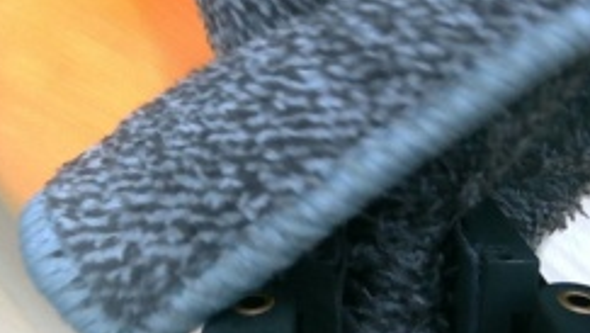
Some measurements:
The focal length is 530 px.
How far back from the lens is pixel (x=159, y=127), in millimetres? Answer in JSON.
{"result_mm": 73}
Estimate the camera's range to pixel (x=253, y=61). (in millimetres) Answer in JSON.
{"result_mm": 72}
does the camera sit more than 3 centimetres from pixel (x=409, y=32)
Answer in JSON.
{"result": true}
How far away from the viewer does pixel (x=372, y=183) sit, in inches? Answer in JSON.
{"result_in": 2.5}
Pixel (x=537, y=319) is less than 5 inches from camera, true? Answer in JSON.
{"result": true}
